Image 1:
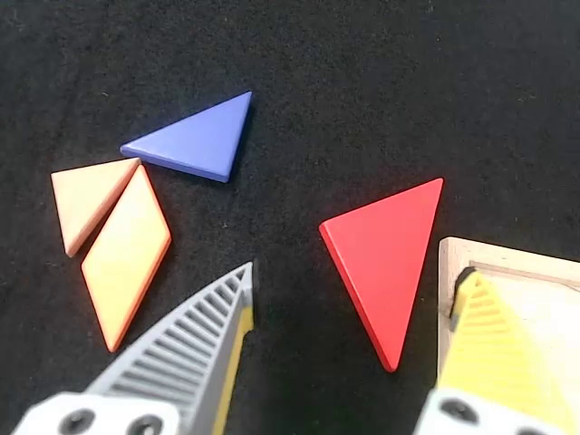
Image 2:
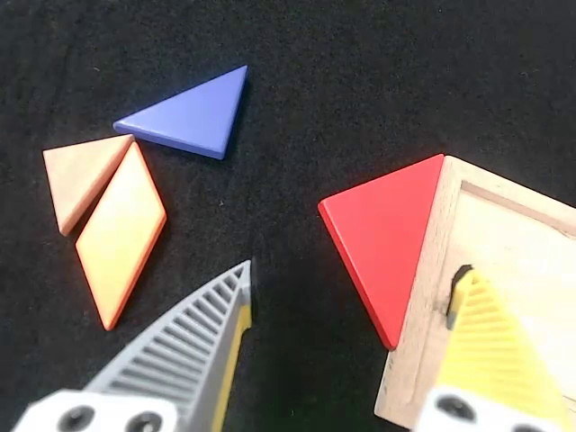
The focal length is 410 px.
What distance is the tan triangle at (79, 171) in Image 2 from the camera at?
approx. 166 millimetres
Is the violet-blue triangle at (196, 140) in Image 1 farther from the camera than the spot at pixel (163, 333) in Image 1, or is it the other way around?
the violet-blue triangle at (196, 140) in Image 1
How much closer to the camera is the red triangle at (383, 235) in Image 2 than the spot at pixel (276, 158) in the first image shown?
26 millimetres
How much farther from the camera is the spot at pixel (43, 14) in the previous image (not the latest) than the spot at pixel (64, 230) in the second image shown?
49 millimetres
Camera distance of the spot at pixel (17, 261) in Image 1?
approx. 163 millimetres
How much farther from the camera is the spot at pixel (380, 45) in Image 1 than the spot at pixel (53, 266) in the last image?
82 millimetres
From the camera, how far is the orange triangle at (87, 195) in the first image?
approx. 170 millimetres
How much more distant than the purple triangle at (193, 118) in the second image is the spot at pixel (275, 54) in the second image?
approx. 28 millimetres
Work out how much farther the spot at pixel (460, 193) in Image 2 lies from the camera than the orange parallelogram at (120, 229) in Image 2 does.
approx. 32 millimetres
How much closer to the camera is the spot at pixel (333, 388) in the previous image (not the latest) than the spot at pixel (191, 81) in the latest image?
31 millimetres
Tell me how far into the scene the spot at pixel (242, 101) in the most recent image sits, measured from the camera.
approx. 199 millimetres
